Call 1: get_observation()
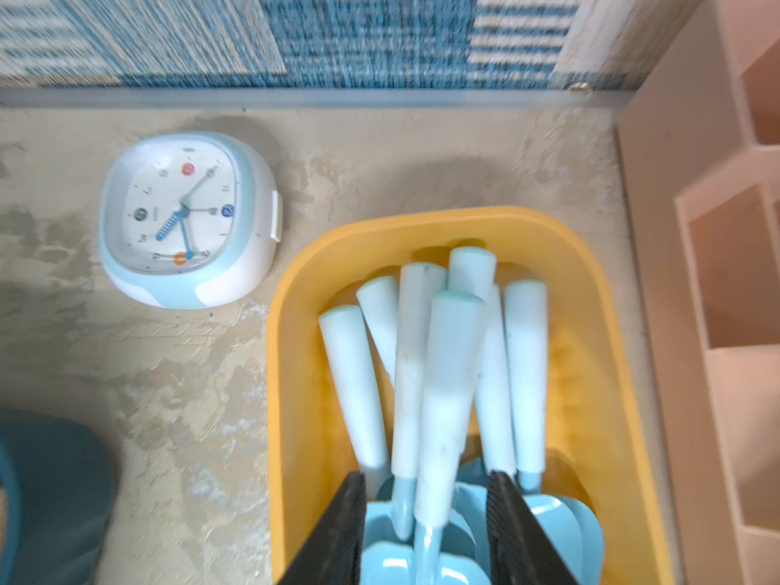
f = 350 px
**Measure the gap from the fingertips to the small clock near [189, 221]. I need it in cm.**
around 20.8 cm

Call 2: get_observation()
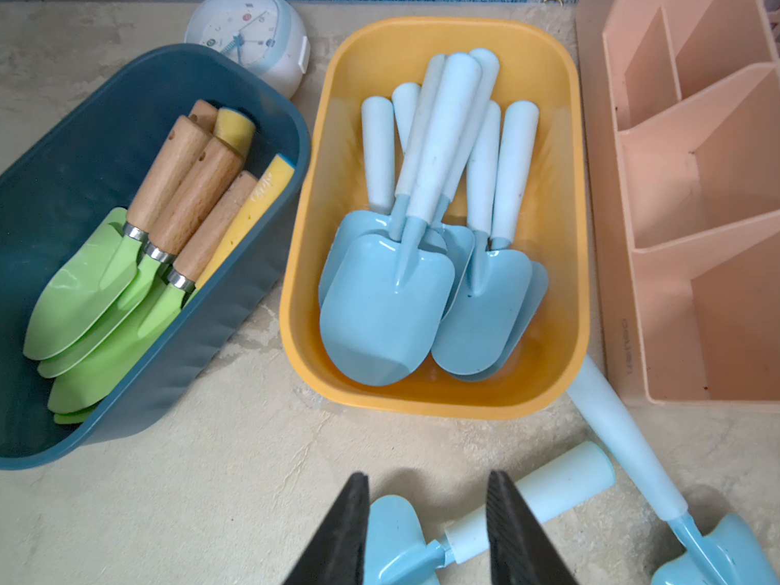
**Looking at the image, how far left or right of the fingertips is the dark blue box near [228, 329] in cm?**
left: 14.1 cm

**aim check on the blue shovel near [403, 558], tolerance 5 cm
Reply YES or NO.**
NO

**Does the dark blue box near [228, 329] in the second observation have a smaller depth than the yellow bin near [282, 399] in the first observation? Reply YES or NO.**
NO

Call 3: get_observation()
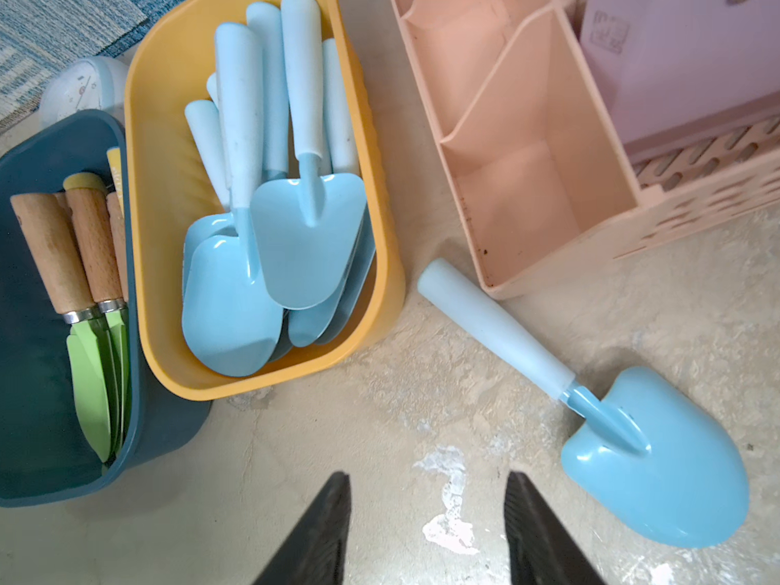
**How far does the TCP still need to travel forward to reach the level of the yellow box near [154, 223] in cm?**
around 16.7 cm

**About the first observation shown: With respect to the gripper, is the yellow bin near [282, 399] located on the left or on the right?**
left

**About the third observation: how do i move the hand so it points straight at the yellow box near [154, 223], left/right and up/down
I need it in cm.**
left: 18.6 cm, then up: 3.0 cm

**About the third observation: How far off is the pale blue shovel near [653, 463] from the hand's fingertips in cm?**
around 14.2 cm

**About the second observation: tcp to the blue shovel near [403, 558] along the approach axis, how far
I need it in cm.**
around 5.2 cm

